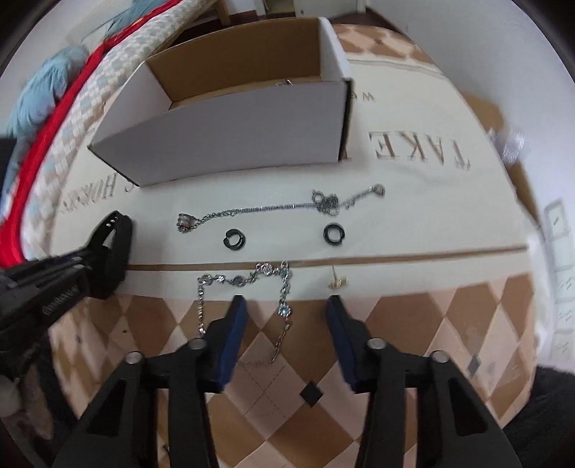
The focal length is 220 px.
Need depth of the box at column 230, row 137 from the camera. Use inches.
4.7 in
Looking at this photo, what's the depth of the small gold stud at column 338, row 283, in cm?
12.7 cm
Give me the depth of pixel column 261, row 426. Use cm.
11.0 cm
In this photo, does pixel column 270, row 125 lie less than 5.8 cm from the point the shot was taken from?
No
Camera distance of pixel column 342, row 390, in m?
0.111 m
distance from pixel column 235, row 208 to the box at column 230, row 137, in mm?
48 mm
